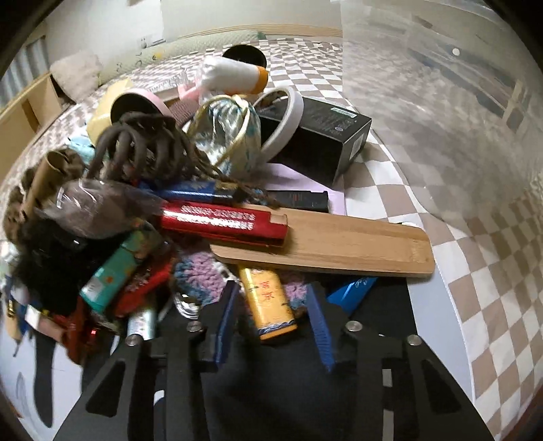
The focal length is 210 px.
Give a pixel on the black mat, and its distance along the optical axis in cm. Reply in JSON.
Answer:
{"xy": [278, 390], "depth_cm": 10.0}

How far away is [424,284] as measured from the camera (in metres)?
0.13

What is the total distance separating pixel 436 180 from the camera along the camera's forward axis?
15.9cm

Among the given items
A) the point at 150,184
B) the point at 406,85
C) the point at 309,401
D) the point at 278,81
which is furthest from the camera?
the point at 278,81

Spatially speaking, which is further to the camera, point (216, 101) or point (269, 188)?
point (269, 188)

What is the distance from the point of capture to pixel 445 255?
0.467 feet

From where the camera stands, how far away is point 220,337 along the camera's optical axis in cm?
7.3

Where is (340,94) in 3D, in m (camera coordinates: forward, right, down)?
(0.316, 0.124, -0.262)

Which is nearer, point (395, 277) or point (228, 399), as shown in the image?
point (228, 399)

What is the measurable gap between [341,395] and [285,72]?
556mm

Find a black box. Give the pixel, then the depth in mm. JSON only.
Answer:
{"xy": [326, 136], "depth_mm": 146}

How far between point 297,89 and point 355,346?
406mm

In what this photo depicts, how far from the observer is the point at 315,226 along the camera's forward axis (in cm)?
13.5

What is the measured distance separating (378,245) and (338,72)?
50.8 centimetres

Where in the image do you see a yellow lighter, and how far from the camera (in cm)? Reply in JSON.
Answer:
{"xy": [268, 300], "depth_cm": 11.7}

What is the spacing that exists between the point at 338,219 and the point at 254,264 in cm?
6.4

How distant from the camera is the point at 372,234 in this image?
0.14 meters

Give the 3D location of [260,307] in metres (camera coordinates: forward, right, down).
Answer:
(0.115, -0.008, 0.043)

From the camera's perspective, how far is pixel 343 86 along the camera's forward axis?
1.007 feet

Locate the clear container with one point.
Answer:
(441,102)

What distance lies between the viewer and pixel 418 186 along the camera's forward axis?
18.6cm

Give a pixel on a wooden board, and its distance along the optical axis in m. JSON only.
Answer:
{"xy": [333, 244], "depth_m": 0.129}

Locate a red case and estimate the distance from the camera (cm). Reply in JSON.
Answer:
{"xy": [224, 222], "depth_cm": 11.8}
